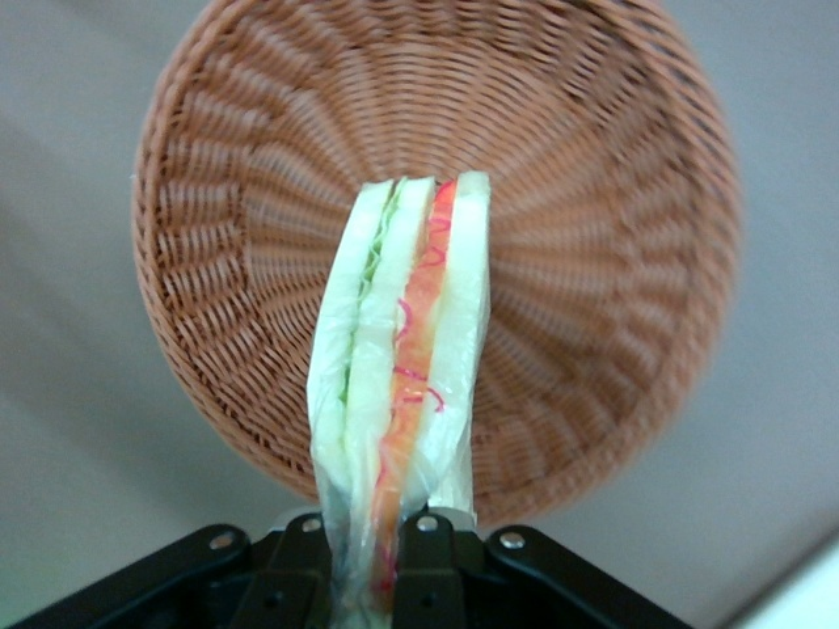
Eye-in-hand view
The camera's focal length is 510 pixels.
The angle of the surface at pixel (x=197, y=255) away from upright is 28°.
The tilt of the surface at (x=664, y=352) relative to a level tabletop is 61°.
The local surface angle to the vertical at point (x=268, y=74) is 33°.
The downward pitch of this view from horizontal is 73°.
